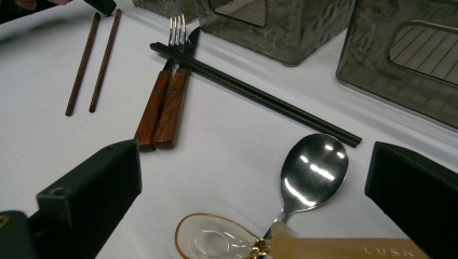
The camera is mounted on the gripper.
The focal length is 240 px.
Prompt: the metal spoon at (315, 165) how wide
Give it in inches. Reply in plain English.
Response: Looks like 1.4 inches.

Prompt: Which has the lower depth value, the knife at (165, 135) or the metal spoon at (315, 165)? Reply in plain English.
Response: The metal spoon is closer to the camera.

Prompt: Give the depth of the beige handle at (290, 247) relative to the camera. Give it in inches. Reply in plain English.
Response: The beige handle at (290, 247) sits about 4.5 inches away.

